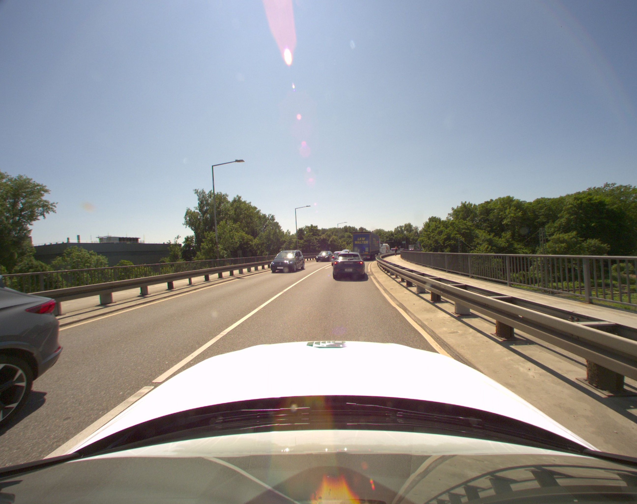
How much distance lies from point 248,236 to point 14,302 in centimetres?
7160

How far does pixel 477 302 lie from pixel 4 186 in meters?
101

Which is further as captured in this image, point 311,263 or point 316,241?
point 316,241

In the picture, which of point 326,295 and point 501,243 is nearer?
point 326,295

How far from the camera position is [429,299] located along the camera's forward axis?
6.38 metres

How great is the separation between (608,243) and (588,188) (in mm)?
20737

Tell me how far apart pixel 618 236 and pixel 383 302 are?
90299 mm

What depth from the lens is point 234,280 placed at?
44.3 feet

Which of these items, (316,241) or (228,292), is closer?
(228,292)

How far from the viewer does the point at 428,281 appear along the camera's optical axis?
582 cm

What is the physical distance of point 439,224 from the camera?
239ft

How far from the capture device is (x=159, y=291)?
959 centimetres

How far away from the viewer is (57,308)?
8.68 feet

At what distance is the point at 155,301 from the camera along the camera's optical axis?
7.89 metres

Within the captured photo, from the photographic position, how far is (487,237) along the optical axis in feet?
211

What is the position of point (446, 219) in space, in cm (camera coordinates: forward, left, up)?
(7344, -3809, 938)

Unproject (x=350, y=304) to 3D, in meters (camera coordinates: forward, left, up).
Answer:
(6.65, -0.78, -1.49)

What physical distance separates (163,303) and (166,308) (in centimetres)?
88

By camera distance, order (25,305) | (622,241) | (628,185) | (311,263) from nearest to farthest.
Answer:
(25,305)
(311,263)
(622,241)
(628,185)

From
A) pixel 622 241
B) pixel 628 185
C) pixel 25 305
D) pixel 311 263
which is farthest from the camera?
pixel 628 185

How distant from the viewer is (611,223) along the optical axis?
192 ft

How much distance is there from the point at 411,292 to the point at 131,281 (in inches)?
355

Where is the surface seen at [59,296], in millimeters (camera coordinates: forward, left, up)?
(2750, 3037, -524)
